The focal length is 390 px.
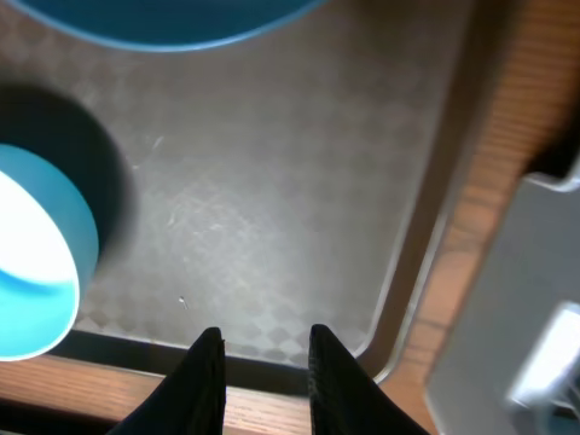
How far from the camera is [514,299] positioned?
0.193m

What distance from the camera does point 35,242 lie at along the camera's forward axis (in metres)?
0.221

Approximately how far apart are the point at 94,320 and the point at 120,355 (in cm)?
2.8

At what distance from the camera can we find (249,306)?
0.774 ft

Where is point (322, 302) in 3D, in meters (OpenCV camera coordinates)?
(0.018, 0.050, 0.233)

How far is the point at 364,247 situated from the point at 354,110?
0.241 feet

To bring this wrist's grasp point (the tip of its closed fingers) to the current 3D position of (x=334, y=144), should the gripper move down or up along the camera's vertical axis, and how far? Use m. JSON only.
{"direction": "up", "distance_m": 0.070}

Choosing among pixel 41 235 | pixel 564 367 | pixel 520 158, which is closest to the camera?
pixel 564 367

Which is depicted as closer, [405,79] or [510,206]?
[405,79]

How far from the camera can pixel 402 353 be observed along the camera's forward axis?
0.242m

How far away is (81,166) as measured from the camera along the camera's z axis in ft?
0.663

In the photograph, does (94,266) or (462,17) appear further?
(94,266)

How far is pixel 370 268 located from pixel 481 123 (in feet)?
0.299

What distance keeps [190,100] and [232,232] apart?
7.3cm

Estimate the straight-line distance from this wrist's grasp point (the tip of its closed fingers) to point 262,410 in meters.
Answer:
0.209

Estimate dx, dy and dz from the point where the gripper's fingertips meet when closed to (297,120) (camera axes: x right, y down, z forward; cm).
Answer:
(1.2, -8.1, 9.6)

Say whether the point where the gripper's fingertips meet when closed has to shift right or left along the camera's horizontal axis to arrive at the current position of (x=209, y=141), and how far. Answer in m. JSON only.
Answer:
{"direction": "left", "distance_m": 0.033}

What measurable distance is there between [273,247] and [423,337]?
0.356ft

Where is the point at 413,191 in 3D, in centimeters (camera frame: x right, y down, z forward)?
(6.2, -1.3, 20.4)

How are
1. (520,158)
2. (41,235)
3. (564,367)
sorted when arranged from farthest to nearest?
1. (41,235)
2. (520,158)
3. (564,367)

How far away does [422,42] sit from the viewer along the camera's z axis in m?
0.176

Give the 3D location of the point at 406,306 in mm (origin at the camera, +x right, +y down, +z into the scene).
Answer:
(65, 50, 225)

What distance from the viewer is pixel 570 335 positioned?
16.6cm

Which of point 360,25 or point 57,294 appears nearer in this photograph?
point 360,25

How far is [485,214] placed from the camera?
0.691ft

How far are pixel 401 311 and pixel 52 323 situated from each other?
0.194m

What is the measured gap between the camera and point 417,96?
0.607ft
